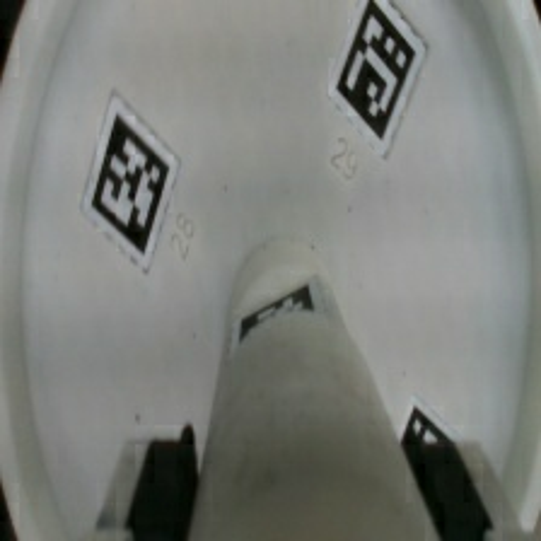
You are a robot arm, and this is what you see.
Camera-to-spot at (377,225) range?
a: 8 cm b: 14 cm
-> b
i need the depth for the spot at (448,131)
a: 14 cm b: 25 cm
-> a
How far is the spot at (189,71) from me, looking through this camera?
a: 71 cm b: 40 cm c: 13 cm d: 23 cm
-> c
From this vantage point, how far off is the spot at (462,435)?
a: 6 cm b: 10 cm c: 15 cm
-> c
